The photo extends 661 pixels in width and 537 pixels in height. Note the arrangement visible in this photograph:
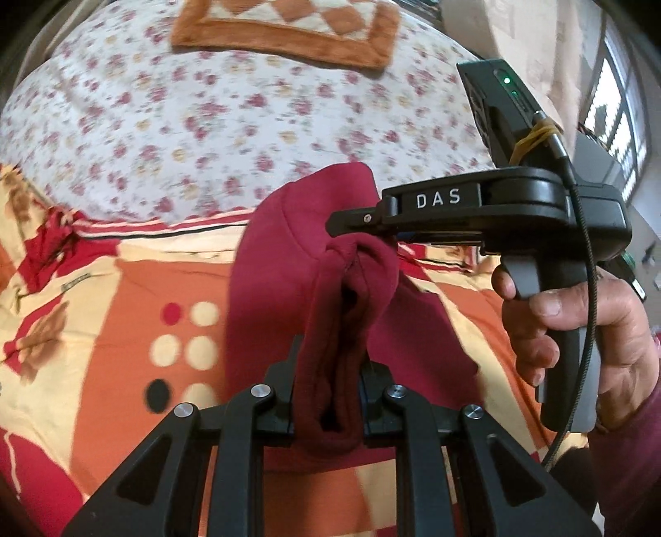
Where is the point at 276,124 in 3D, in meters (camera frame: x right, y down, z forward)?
(-0.085, -0.238, 0.340)

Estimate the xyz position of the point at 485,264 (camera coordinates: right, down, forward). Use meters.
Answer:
(0.331, -0.028, 0.472)

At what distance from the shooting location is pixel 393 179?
432 mm

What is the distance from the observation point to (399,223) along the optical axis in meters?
0.096

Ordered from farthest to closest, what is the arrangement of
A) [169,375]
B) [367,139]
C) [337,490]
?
[367,139], [169,375], [337,490]

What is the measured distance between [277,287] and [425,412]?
104mm

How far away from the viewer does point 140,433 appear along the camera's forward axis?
0.130 m

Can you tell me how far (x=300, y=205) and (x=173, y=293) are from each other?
0.639 feet

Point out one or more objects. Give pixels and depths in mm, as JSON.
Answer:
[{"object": "maroon garment", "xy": [288, 264], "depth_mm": 148}, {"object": "patterned blanket", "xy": [123, 298], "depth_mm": 224}]

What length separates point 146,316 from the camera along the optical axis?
0.218m

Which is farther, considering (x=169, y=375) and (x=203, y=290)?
(x=203, y=290)

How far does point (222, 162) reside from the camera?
0.329m

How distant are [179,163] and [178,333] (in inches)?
10.11

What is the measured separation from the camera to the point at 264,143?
0.341 metres

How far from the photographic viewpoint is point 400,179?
437 mm

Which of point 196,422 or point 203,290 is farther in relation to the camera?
point 203,290

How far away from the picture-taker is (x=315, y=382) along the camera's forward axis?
0.275 ft

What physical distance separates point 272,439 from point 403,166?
1.573 feet
